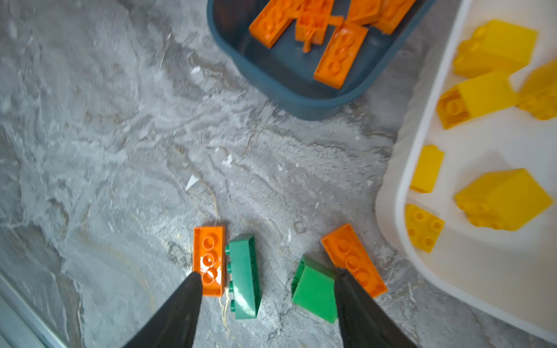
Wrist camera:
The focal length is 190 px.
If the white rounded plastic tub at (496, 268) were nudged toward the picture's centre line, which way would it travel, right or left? Left
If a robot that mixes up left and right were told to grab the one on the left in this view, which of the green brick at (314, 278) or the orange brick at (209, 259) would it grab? The green brick
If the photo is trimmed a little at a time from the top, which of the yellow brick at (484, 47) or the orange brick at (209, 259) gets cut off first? The yellow brick
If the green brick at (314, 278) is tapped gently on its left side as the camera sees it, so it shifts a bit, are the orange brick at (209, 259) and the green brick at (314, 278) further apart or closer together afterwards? Further apart
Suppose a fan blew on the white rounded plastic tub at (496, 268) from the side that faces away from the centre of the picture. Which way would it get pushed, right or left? Left
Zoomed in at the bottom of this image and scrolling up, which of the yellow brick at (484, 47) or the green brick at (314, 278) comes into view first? The green brick
